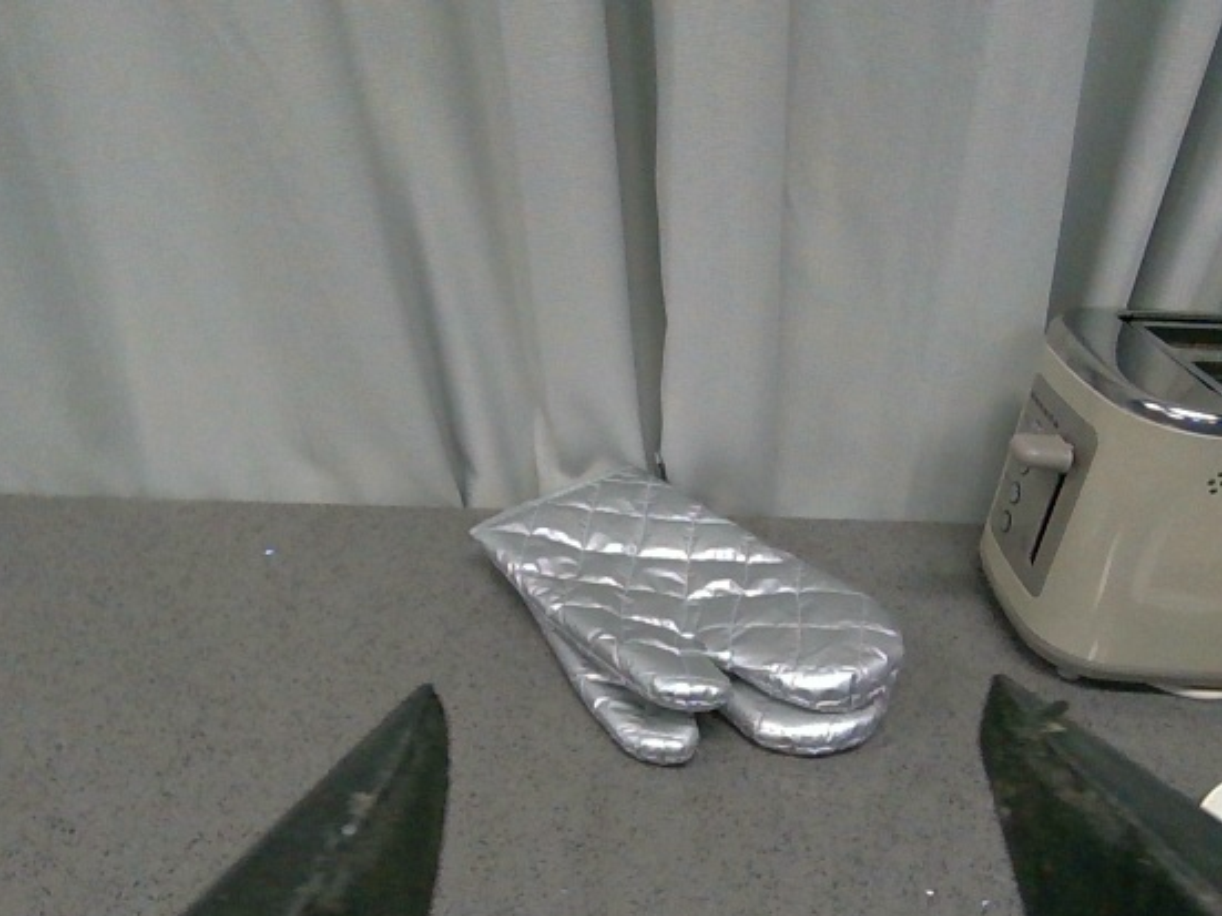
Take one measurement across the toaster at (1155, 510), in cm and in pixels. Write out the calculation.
Real size ≈ 22.6 cm
Opposite edges: (1155, 313), (1155, 684)
Size in the image = 684 - 313 = 371 px
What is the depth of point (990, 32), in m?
0.494
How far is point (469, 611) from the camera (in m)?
0.581
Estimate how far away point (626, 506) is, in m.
0.623
